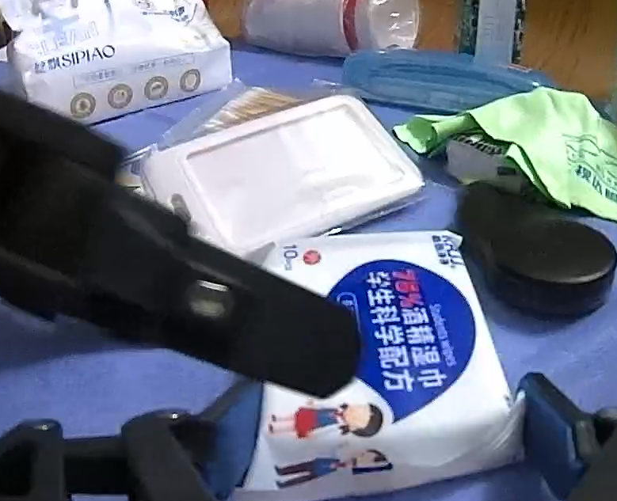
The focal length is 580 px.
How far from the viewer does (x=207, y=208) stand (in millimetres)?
230

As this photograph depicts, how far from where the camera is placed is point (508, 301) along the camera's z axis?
187 mm

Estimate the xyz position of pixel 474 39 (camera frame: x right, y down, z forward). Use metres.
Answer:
(0.118, -0.155, 0.402)

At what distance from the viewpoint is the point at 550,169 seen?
22.8 cm

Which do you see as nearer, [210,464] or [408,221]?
[210,464]

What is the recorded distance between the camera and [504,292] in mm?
188

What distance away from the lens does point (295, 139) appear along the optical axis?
0.839 ft

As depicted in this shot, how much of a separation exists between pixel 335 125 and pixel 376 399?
0.15 metres

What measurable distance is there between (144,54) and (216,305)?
335 millimetres

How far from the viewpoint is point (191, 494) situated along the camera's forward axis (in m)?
0.07

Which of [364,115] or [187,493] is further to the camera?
[364,115]

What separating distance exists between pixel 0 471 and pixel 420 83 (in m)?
0.34

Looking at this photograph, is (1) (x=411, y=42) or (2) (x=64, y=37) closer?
(2) (x=64, y=37)

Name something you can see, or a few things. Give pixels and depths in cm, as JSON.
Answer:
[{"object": "tissue pack", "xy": [114, 34], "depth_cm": 36.1}]

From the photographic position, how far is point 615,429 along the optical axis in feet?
0.28

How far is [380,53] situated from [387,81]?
0.097 feet

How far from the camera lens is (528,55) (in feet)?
1.54

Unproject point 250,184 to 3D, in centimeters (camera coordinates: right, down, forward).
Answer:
(-2.4, -2.7, 23.9)
